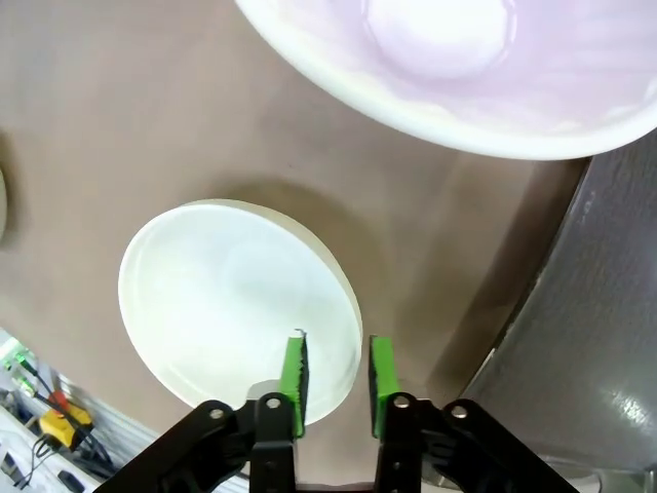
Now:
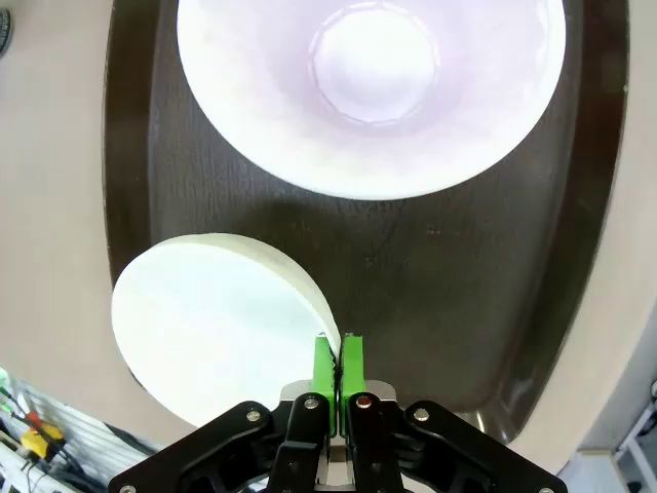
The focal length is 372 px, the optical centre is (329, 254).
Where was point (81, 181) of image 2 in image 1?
[428, 205]
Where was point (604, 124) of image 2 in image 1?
out of view
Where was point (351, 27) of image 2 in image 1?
out of view
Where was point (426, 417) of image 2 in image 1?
on the gripper
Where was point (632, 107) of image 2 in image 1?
out of view
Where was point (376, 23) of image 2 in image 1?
out of view
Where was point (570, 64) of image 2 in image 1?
out of view
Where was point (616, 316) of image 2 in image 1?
out of view
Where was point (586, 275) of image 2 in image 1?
out of view
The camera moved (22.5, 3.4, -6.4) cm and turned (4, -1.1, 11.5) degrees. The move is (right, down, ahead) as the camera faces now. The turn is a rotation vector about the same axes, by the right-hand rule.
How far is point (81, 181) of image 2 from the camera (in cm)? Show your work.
Same point in image 1: (428, 205)
Lens distortion: too large to triangulate
Depth ~ 22.7 cm
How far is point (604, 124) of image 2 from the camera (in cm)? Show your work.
Same point in image 1: out of view, so can't triangulate
Depth ~ 16.4 cm
